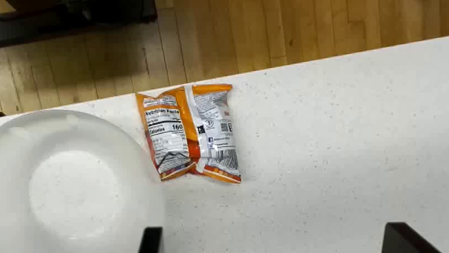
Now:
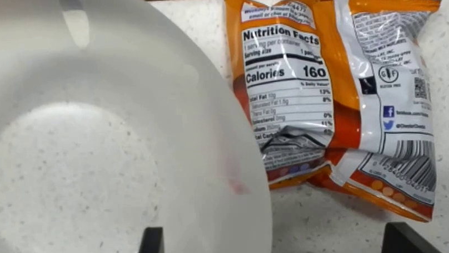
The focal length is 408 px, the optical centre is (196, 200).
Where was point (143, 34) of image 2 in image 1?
[103, 126]
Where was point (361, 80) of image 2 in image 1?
[198, 127]
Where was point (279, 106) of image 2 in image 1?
[164, 143]
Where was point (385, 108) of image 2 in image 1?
[209, 138]
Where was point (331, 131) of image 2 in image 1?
[187, 151]
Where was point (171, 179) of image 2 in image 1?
[123, 180]
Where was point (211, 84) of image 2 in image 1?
[133, 143]
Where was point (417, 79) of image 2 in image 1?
[221, 123]
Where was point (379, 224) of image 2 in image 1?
[225, 187]
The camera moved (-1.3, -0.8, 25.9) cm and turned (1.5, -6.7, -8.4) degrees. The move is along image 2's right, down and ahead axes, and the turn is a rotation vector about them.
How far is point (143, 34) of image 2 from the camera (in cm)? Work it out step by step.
Same point in image 1: (103, 126)
Lens distortion: small
Corrected for the turn = (103, 126) rotated by (-1.5, 6.7, 8.4) degrees = (163, 129)
Shift in y = 129 - 34 = 95 px
Pixels from centre = 129 - 200 = -71 px
Depth = (focal length * move down - pixels from centre * move ahead) / shift = (408 * (-0.8) - (-71) * 25.9) / 95 = (-326.4 - (-1838.9)) / 95 = 1512.5 / 95 = 15.9 cm
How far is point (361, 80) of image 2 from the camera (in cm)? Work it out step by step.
Same point in image 1: (198, 127)
Lens distortion: small
Corrected for the turn = (198, 127) rotated by (-1.5, 6.7, 8.4) degrees = (256, 142)
Shift in x = 256 - 361 = -105 px
Pixels from centre = 256 - 196 = 60 px
Depth = (focal length * move right - pixels from centre * move ahead) / shift = (408 * (-1.3) - 60 * 25.9) / (-105) = (-530.4 - 1554) / (-105) = -2084.4 / (-105) = 19.9 cm
